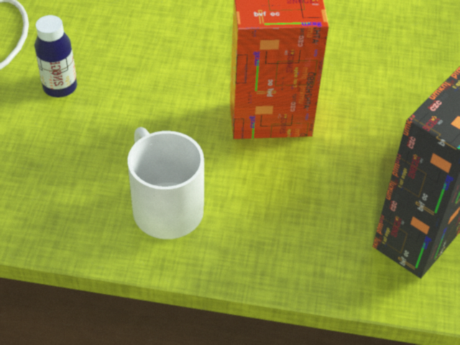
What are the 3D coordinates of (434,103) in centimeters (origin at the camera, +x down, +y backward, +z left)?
(-6.4, -80.1, -18.8)

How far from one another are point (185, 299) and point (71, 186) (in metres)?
0.191

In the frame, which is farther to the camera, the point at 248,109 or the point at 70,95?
the point at 70,95

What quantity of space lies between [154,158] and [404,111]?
12.87 inches

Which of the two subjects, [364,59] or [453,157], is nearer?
[453,157]

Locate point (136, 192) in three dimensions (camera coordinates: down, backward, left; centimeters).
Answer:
(2.1, -90.6, 9.7)

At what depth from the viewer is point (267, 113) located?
3.303ft

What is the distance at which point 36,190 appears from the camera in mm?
983

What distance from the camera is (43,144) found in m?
1.026

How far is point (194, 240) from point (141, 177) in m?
0.090

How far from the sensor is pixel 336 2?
47.31 inches

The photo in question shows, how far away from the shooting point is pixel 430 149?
2.591 ft

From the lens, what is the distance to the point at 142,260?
928 millimetres

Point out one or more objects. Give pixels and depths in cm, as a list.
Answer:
- mug (166,169): 97.2 cm
- bottle (54,57): 102.3 cm

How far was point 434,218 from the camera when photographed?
845 millimetres

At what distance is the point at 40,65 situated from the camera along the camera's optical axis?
1040 mm

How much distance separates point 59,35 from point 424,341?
530mm

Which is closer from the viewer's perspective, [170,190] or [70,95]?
[170,190]
